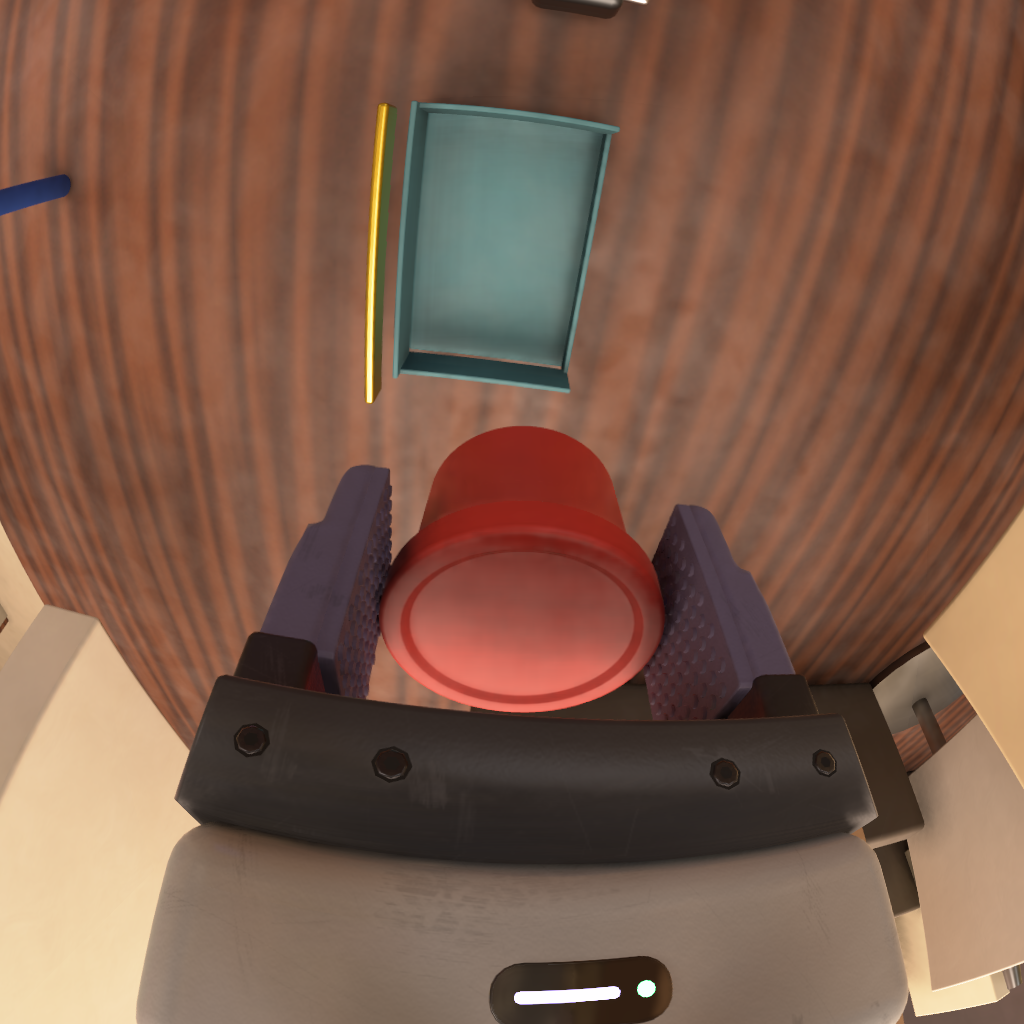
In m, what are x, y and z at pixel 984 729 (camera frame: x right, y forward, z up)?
(0.507, 0.373, -0.233)

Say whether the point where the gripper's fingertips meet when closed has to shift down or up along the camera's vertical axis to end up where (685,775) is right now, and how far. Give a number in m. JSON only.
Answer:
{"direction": "down", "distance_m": 0.026}

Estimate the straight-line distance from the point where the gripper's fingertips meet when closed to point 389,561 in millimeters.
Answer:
34

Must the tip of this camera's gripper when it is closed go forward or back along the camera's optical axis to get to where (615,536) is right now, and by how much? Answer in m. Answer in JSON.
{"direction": "back", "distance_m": 0.029}

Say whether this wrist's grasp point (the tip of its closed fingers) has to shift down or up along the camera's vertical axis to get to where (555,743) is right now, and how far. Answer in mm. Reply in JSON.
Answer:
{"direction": "down", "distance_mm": 21}

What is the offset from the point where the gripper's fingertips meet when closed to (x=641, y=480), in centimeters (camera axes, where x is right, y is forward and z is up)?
(9.4, 25.7, 3.2)

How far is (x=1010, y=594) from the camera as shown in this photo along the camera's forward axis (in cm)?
18.9

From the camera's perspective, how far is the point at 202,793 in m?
0.05

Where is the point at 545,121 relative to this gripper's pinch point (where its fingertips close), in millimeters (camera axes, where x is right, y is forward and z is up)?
(13, 83, 203)

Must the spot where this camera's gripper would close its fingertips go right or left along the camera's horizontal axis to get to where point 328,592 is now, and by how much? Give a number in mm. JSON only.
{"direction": "left", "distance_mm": 34}

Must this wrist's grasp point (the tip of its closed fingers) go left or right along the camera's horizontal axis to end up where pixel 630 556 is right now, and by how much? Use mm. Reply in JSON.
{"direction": "right", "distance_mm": 20}

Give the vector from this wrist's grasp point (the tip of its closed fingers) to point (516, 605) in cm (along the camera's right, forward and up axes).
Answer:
(-0.2, -2.0, -1.1)

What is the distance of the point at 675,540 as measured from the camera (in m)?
0.12

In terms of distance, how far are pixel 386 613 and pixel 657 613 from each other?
2.30 inches

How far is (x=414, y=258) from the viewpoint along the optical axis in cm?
27.1

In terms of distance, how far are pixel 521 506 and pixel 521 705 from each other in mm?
60

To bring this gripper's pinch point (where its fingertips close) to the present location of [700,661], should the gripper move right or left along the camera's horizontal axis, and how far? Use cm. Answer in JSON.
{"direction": "right", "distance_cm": 3.4}

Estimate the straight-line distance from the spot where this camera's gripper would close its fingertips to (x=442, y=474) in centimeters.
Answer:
2.8

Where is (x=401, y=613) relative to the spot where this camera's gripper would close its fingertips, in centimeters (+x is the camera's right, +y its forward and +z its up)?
(-2.7, -2.0, -1.3)

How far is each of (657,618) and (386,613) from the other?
0.192 feet
